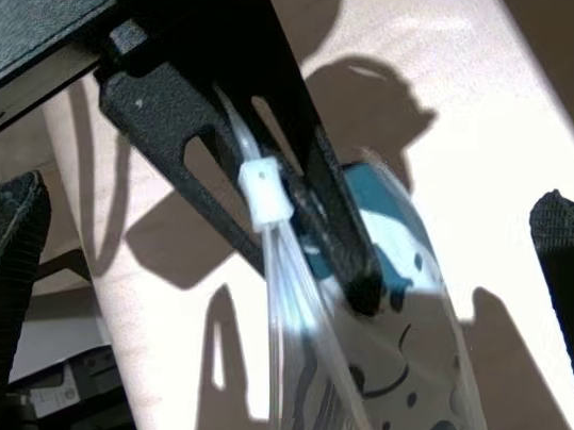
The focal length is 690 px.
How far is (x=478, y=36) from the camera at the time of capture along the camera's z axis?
28.4cm

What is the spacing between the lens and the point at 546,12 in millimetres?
281

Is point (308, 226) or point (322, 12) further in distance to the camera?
point (322, 12)

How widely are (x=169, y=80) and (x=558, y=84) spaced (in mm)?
185

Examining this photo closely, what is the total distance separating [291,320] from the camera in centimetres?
14.0

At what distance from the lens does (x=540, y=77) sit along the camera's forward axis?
27.4 cm

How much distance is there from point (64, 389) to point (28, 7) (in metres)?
0.810

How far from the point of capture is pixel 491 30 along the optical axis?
283 millimetres

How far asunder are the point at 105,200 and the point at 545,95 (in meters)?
0.183

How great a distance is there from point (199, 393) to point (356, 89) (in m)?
0.138

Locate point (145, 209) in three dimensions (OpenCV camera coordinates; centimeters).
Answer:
(-6.0, -0.3, 28.7)

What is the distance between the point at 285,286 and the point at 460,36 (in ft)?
0.604

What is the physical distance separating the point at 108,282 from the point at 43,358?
0.610 metres

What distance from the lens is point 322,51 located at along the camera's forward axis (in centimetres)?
29.5

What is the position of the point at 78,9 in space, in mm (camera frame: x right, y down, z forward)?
(-36, -35, 115)

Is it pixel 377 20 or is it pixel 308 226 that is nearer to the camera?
pixel 308 226

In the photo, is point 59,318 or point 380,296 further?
point 59,318

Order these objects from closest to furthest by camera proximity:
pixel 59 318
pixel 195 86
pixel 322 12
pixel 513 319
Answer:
pixel 195 86 → pixel 513 319 → pixel 322 12 → pixel 59 318

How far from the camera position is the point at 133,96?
0.449 ft

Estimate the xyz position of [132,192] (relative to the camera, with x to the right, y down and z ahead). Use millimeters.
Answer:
(-67, -10, 290)

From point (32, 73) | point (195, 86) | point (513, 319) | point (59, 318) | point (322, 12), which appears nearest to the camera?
point (32, 73)

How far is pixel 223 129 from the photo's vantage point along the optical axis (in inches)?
5.62

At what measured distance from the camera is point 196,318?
0.271 metres
